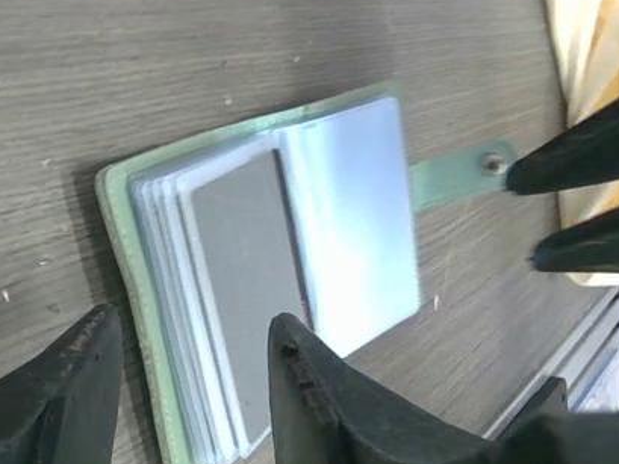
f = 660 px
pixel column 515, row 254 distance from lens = 45.7 cm.
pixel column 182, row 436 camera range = 19.6 cm.
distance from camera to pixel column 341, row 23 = 28.3 cm.
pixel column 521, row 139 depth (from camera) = 46.1 cm.
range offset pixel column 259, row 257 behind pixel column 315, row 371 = 11.1 cm.
